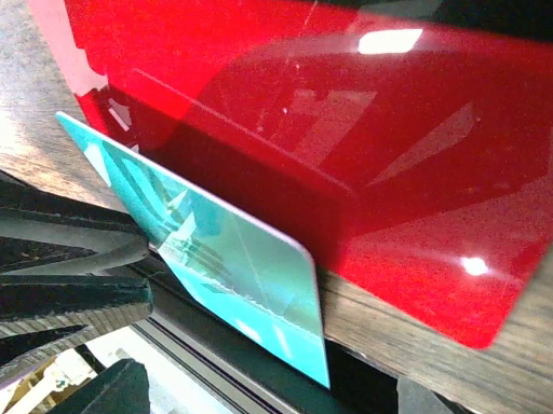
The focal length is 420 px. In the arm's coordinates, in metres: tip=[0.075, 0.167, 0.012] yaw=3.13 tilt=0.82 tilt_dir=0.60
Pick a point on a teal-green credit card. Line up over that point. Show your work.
Teal-green credit card: at (247, 272)
Where the gripper would land: (299, 353)
Gap right in the image ≈ -0.008 m
Gap up in the image ≈ 0.032 m
Image right, in the arm's axes = (cos(yaw), sin(yaw)) = (cos(3.13), sin(3.13)) = (-1.000, 0.012)
Image up, in the arm's axes = (-sin(yaw), cos(yaw)) = (-0.012, -1.000)
Move = gap right × image right + gap up × image up = -0.008 × (-1.000, 0.012) + 0.032 × (-0.012, -1.000) = (0.008, -0.032) m
Target = tip + move = (0.075, 0.167) + (0.008, -0.032) = (0.083, 0.135) m
Distance to move = √(0.008² + (-0.032)²) = 0.033 m
Lined up before the move (within 0.02 m)? 0.033 ≥ 0.02, so no
